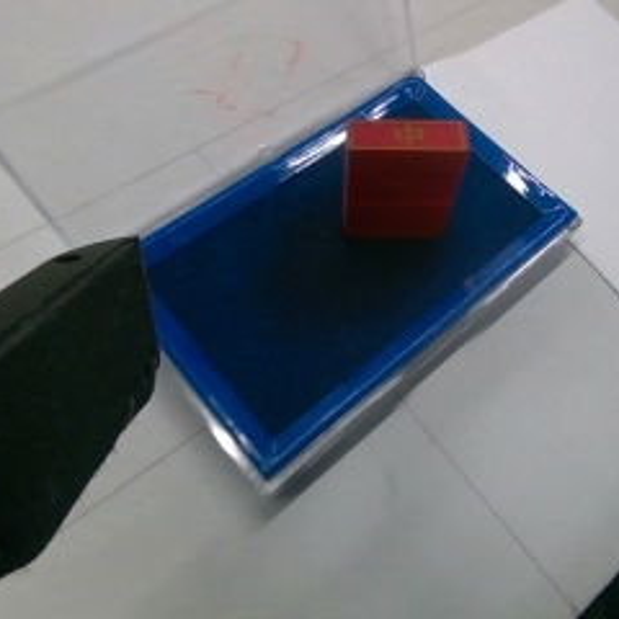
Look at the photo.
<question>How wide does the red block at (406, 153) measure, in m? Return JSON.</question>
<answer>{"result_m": 0.031}</answer>
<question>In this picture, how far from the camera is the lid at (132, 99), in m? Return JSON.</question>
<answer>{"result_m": 0.168}</answer>
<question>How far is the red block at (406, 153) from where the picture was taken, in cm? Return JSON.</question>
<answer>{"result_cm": 14.5}</answer>
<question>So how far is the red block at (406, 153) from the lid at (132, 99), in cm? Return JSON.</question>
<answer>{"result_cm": 8.8}</answer>
